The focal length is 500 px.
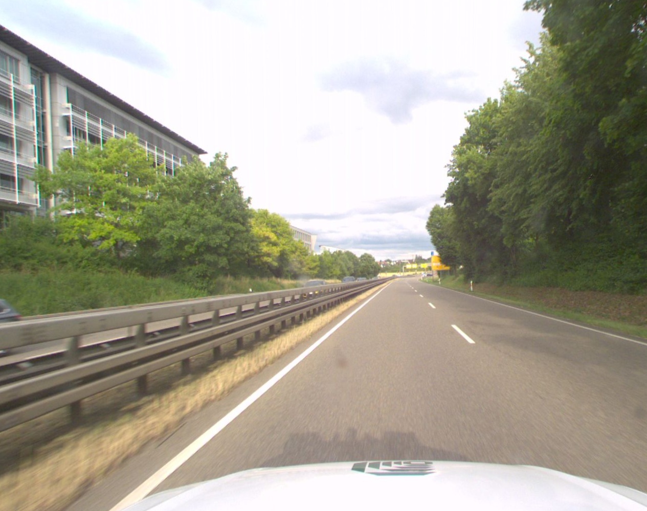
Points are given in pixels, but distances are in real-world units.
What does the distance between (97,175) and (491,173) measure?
100.0 feet

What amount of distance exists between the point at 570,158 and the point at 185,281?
30.4 m

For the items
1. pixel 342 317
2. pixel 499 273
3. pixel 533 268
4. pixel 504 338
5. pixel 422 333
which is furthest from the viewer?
pixel 499 273

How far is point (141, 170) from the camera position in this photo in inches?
1692

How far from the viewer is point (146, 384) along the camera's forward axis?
22.2ft

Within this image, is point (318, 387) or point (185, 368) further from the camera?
point (185, 368)

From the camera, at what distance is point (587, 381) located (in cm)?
637

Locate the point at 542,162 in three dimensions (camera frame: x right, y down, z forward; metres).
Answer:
(11.96, -4.98, 25.66)

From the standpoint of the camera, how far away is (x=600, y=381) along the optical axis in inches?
248

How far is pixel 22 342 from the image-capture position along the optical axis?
4393 millimetres

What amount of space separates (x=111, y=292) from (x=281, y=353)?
72.9ft

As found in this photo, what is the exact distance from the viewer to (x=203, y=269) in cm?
4176

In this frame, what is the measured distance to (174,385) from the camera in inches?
285

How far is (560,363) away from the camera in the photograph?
7.77m

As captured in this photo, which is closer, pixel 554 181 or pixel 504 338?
pixel 504 338

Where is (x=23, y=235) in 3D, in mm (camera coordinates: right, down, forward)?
(-19223, -1227, 35311)

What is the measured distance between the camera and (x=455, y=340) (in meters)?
11.2

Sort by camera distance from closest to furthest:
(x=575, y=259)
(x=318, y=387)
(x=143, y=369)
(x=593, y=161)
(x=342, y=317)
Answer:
(x=143, y=369) < (x=318, y=387) < (x=342, y=317) < (x=593, y=161) < (x=575, y=259)

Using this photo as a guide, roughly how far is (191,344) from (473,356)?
4.93 m

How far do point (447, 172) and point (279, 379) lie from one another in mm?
40953

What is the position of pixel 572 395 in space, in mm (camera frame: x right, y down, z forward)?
(3091, 1710, 5710)

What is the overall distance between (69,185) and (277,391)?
4546 centimetres

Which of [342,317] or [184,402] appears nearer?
[184,402]
